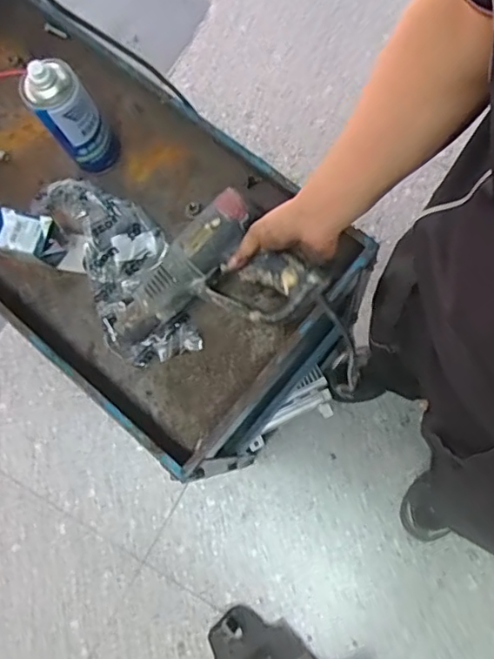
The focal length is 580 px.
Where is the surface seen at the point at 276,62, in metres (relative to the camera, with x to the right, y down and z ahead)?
(0.080, -0.730, 1.570)

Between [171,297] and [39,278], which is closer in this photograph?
[171,297]

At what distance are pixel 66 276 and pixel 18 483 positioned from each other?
82.7 centimetres

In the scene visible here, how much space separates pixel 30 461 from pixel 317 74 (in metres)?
1.230

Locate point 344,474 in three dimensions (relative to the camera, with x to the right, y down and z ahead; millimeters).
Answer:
(230, 340, 1369)

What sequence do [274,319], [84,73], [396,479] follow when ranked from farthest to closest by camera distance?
[396,479] → [84,73] → [274,319]

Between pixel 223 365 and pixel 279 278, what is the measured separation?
0.464 ft

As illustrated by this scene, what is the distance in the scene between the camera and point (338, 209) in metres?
0.584

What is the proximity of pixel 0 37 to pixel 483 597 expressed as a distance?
141.8cm

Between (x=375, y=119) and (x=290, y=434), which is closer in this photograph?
(x=375, y=119)

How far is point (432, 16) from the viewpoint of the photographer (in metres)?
0.400

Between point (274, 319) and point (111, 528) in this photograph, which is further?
point (111, 528)

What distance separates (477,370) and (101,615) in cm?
124.5

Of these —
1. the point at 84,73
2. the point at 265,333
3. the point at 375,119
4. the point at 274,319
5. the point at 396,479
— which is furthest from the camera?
the point at 396,479

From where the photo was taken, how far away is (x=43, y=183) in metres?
0.838

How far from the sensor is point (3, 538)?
4.576ft

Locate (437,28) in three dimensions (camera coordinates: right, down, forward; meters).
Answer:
(0.133, -0.210, 0.395)

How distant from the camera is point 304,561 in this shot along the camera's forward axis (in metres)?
1.339

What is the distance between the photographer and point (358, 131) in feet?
1.674

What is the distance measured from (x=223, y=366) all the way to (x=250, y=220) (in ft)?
0.608

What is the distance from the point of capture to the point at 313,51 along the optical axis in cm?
154.3

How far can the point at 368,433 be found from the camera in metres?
1.380

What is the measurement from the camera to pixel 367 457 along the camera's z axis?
54.04 inches
